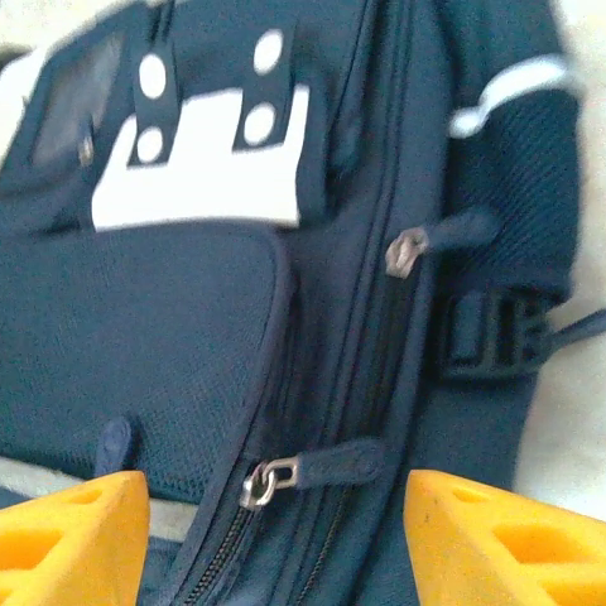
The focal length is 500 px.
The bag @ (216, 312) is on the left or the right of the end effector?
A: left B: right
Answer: A
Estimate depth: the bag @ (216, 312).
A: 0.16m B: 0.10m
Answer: A
